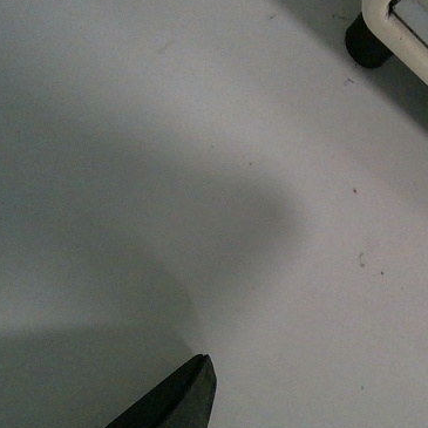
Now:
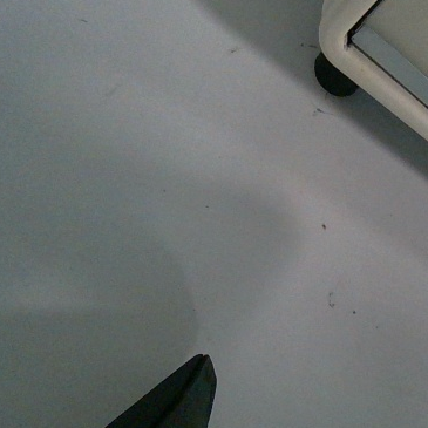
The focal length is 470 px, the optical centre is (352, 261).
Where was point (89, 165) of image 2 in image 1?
[143, 118]
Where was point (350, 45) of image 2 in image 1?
[390, 14]
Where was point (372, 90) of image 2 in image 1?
[407, 60]
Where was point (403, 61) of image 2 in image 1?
out of view
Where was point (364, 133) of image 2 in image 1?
[390, 104]
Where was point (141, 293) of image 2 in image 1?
[191, 242]
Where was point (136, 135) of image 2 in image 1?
[185, 92]
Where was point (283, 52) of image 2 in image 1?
[316, 21]
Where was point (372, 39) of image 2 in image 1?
[413, 9]
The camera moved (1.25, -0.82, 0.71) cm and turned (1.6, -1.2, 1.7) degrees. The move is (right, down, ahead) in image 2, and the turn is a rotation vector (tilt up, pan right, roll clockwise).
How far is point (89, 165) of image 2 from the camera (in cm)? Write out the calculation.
Same point in image 1: (143, 118)
Lens distortion: small
With the camera's turn undone = (143, 118) rotated by (-1.6, 1.2, -1.7) degrees = (152, 139)
Disparity in x = 152 - 89 = 63 px
Pixels from centre = 152 - 352 = -200 px
Depth = (focal length * move right - pixels from centre * move ahead) / disparity = (470 * 1.25 - (-200) * 0.71) / 63 = (587.5 - (-142)) / 63 = 729.5 / 63 = 11.6 cm
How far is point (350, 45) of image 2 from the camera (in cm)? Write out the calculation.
Same point in image 1: (390, 14)
Lens distortion: small
With the camera's turn undone = (390, 14) rotated by (-1.6, 1.2, -1.7) degrees = (392, 29)
Disparity in x = 392 - 350 = 42 px
Pixels from centre = 392 - 352 = 40 px
Depth = (focal length * move right - pixels from centre * move ahead) / disparity = (470 * 1.25 - 40 * 0.71) / 42 = (587.5 - 28.4) / 42 = 559.1 / 42 = 13.3 cm
